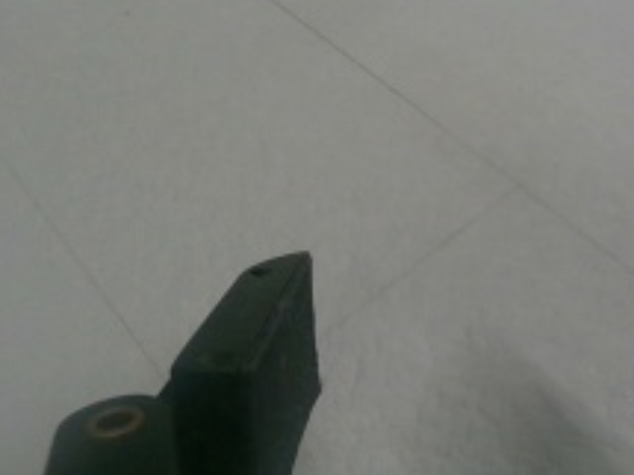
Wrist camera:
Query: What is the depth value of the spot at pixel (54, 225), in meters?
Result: 0.171
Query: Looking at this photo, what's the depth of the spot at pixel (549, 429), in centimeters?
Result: 12.2
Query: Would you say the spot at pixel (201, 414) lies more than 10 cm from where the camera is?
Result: No.
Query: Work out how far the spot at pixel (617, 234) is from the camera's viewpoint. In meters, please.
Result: 0.146
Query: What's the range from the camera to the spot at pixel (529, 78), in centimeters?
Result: 18.1
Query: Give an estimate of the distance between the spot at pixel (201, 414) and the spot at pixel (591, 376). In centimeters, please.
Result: 8.9
